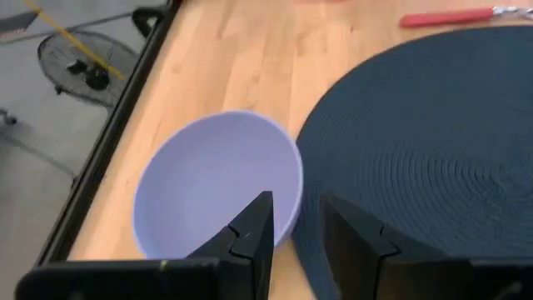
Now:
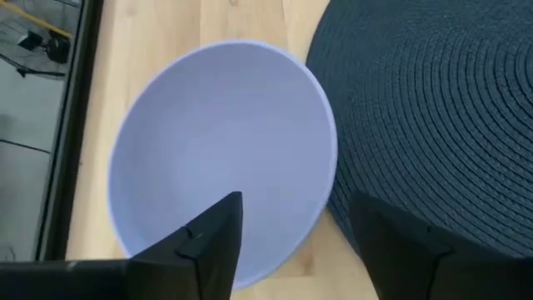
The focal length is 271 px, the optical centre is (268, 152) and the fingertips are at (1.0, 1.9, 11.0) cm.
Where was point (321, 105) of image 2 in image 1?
[296, 170]
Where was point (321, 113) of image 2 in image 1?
[294, 176]
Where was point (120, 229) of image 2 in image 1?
[140, 240]
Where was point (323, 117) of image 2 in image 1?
[296, 179]
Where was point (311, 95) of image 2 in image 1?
[292, 159]
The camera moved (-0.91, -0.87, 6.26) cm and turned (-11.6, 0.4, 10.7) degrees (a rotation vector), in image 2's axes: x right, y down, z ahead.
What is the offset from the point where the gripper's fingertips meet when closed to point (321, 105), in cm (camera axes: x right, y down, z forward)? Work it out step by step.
In image 1: (296, 170)
Lens distortion: small
Corrected for the turn = (296, 170) rotated by (11.6, -0.4, -10.7) degrees = (292, 110)
Disparity in x = 292 − 321 = -29 px
Pixels from centre = 292 − 268 = 24 px
Depth = (focal length × move right − pixels from centre × move ahead) ÷ disparity = (271 × (-0.91) − 24 × 6.26) ÷ (-29) = (-246.61 − 150.24) ÷ (-29) = -396.85 ÷ (-29) = 13.7 cm
Right of the camera = (x − centre x) × depth ÷ focal length = (321 − 268) × 13.7 ÷ 271 = 2.7 cm
Down from the camera = (y − centre y) × depth ÷ focal length = (105 − 152) × 13.7 ÷ 271 = -2.4 cm
From the fingertips = (right, down, depth) − fingertips = (2.7, -2.4, 13.7) − (1.0, 1.9, 11.0) = (1.7, -4.3, 2.7) cm
Between the fingers? no
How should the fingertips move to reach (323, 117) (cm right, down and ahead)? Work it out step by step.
In image 1: (296, 179)
Lens distortion: small
Corrected for the turn = (296, 179) rotated by (11.6, -0.4, -10.7) degrees = (294, 119)
Disparity in x = 294 − 323 = -29 px
Pixels from centre = 294 − 268 = 26 px
Depth = (focal length × move right − pixels from centre × move ahead) ÷ disparity = (271 × (-0.91) − 26 × 6.26) ÷ (-29) = (-246.61 − 162.76) ÷ (-29) = -409.37 ÷ (-29) = 14.1 cm
Right of the camera = (x − centre x) × depth ÷ focal length = (323 − 268) × 14.1 ÷ 271 = 2.9 cm
Down from the camera = (y − centre y) × depth ÷ focal length = (117 − 152) × 14.1 ÷ 271 = -1.8 cm
From the fingertips = (right, down, depth) − fingertips = (2.9, -1.8, 14.1) − (1.0, 1.9, 11.0) = (1.9, -3.7, 3.1) cm
Between the fingers? no
